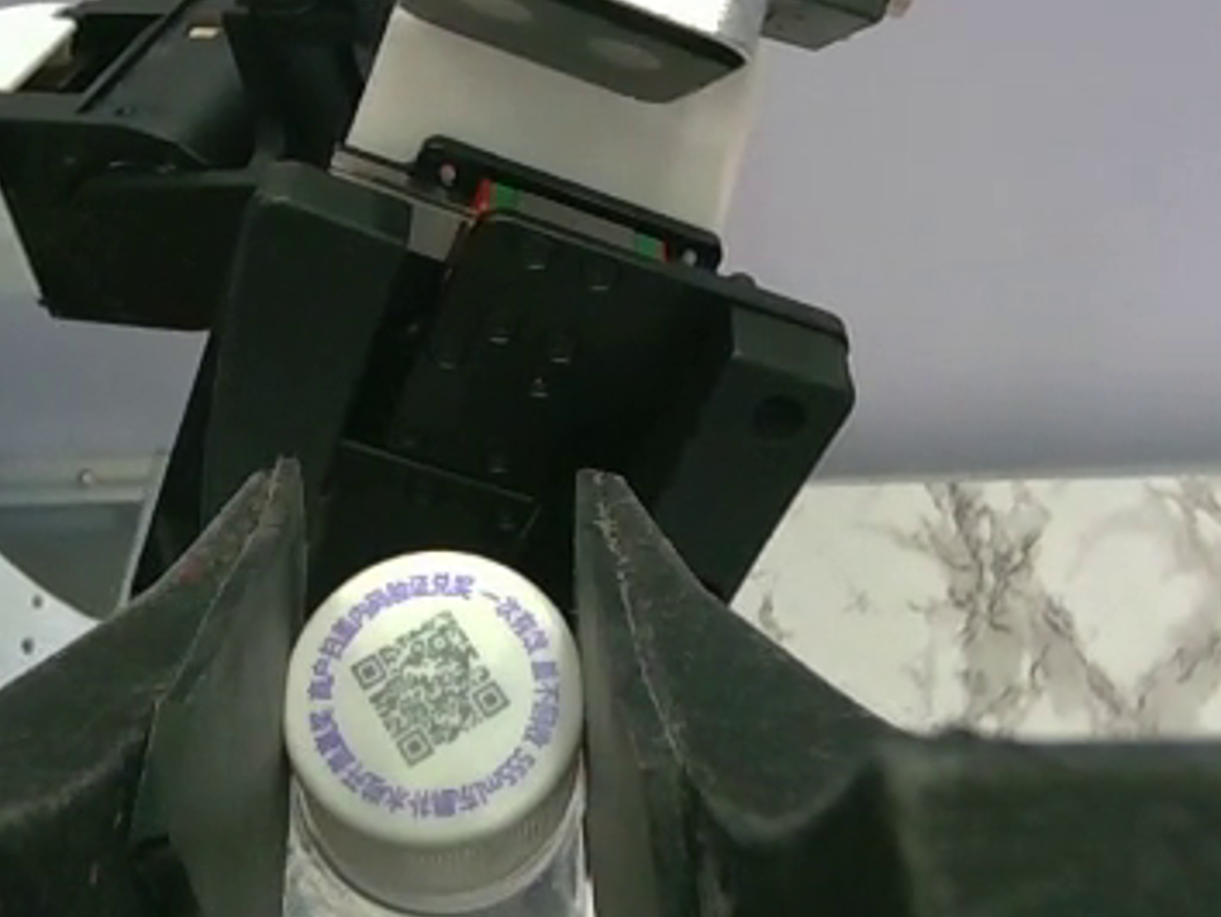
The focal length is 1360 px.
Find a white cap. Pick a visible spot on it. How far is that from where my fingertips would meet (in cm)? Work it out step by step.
Where the fingertips would meet: pixel (454, 504), depth ≈ 14.9 cm
White cap: pixel (432, 711), depth ≈ 12.4 cm
Forward = object depth − fingertip depth = 12.4 − 14.9 = -2.5 cm
Right of the fingertips ≈ -0.1 cm
Down from the fingertips ≈ 1.6 cm
Total distance = √(forward² + right² + down²) = √((-2.5)² + (-0.1)² + 1.6²) = 3.0 cm
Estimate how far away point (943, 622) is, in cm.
71.0
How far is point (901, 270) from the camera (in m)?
0.743
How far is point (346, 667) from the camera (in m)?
0.126
